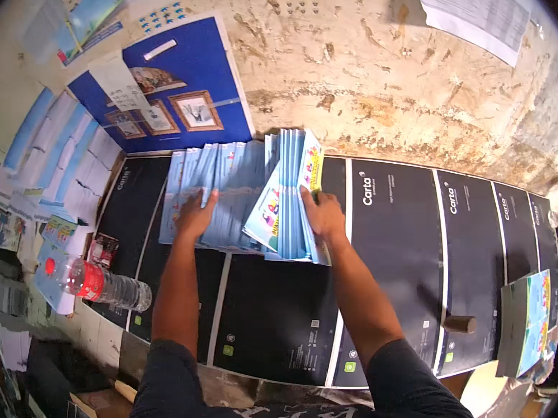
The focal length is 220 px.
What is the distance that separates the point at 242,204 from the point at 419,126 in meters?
0.50

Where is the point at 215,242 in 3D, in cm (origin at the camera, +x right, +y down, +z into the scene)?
(-14.7, 7.8, 49.7)

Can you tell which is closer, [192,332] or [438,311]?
[192,332]

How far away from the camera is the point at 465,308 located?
0.38m

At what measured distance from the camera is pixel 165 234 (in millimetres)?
555

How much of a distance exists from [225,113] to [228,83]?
105mm

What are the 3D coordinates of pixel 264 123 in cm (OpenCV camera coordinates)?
(-3.6, -22.7, 55.3)

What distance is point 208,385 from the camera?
0.97 meters

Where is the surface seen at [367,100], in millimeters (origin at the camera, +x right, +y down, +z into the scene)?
(204, -247, 431)

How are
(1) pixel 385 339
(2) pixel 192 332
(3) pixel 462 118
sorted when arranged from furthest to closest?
1. (3) pixel 462 118
2. (2) pixel 192 332
3. (1) pixel 385 339

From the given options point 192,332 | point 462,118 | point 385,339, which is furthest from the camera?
point 462,118

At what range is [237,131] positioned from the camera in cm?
58.9

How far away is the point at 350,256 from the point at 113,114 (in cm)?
80.4

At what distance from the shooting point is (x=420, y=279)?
0.44 meters

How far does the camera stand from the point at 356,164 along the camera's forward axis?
0.59 metres

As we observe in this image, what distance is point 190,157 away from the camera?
634mm

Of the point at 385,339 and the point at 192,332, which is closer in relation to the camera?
the point at 385,339

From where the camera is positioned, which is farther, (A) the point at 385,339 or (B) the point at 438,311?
(B) the point at 438,311

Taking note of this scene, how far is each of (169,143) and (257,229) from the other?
491 millimetres

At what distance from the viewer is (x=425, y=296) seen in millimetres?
425

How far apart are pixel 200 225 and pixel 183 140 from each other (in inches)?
14.08

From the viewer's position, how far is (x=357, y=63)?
34.6cm

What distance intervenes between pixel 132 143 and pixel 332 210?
735 millimetres
